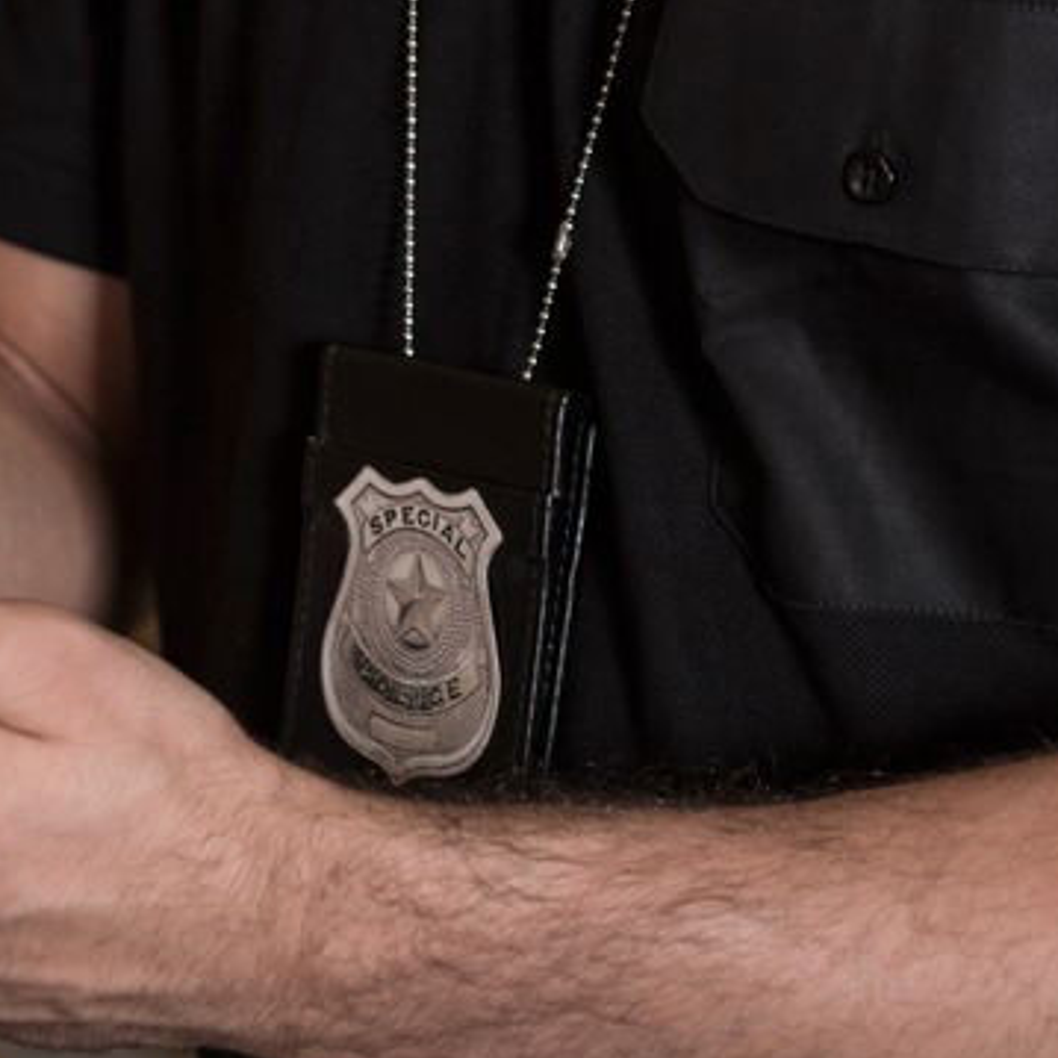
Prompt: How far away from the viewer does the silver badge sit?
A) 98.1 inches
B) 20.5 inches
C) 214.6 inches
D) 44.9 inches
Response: D

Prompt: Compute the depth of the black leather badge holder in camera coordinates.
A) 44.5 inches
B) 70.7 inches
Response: A

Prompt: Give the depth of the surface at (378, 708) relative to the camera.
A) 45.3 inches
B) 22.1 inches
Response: A

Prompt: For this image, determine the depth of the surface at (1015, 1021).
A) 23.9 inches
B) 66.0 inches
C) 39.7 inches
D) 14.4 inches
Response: C

